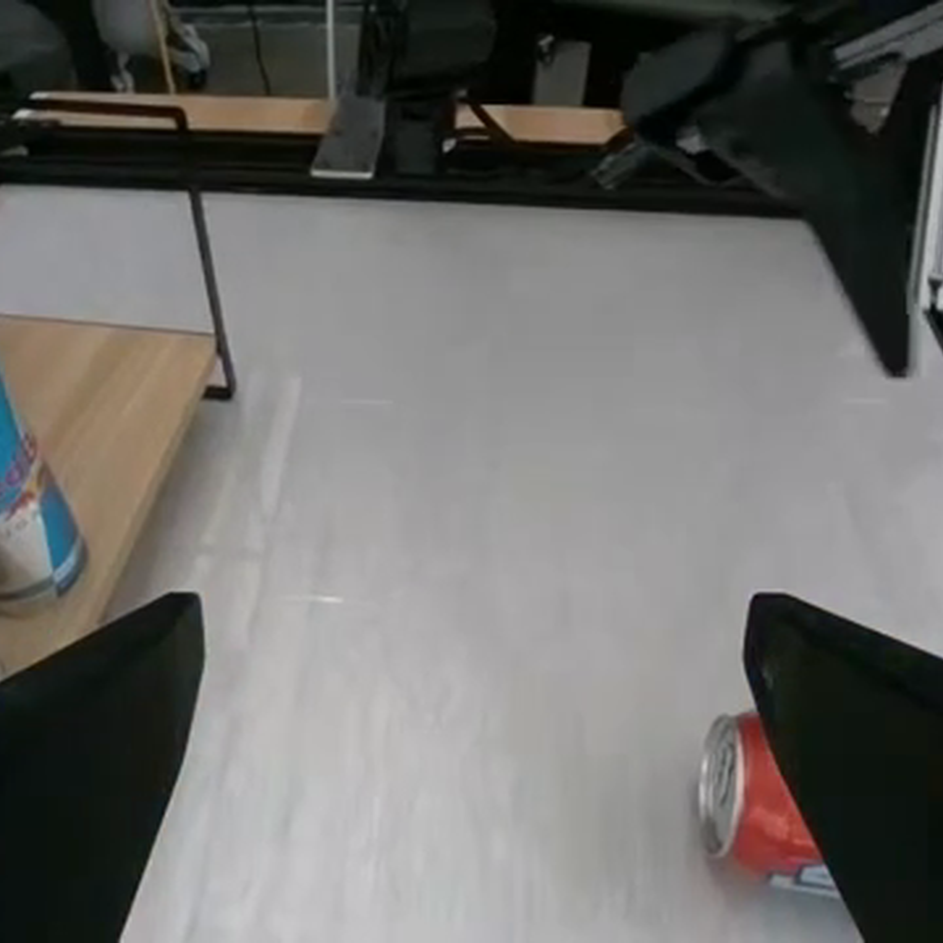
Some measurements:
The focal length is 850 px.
I can touch the can with my fingertips by moving 12 cm right, 15 cm down and 15 cm forward.
